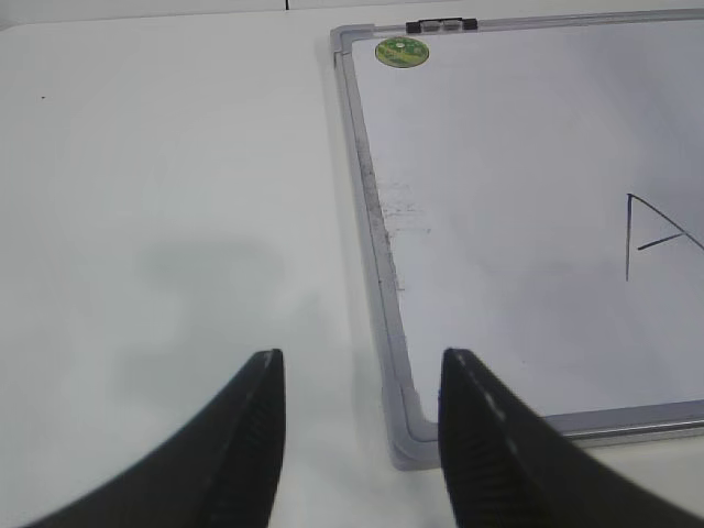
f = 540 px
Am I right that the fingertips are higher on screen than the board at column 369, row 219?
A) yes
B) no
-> B)
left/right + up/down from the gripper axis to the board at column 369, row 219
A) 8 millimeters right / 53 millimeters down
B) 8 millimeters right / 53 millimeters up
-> A)
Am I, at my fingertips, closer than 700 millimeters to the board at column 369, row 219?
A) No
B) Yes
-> B)
